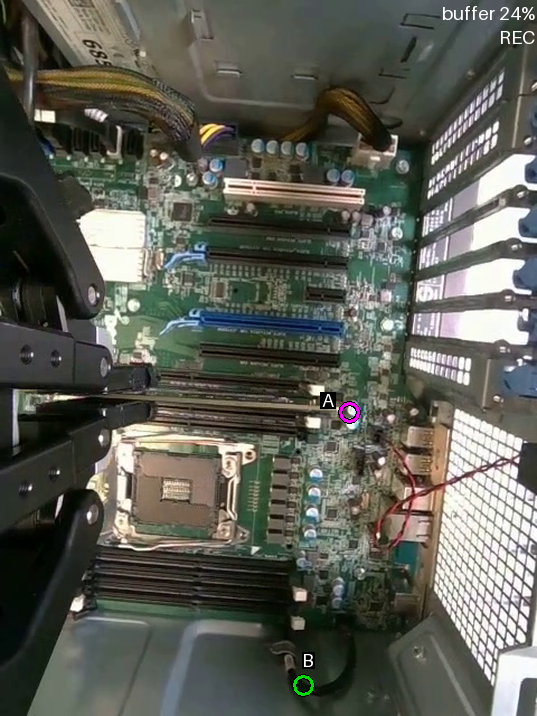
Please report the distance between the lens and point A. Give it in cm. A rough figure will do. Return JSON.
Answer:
{"result_cm": 28}
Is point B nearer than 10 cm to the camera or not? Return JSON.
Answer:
{"result": false}
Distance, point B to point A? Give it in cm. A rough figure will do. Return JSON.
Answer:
{"result_cm": 16}
